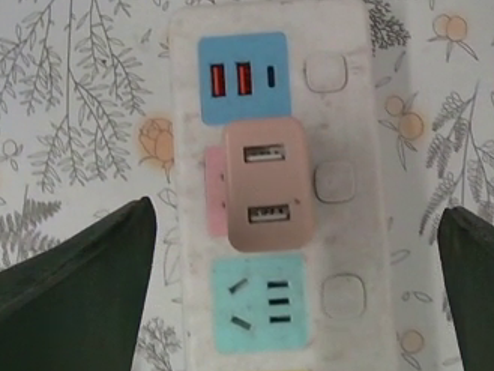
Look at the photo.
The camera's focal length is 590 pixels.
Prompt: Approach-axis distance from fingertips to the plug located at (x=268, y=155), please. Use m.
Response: Looks like 0.029 metres.

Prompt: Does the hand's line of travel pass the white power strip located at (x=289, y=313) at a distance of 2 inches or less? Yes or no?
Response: no

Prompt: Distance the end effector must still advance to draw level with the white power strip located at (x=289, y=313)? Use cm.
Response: Approximately 1.0 centimetres.

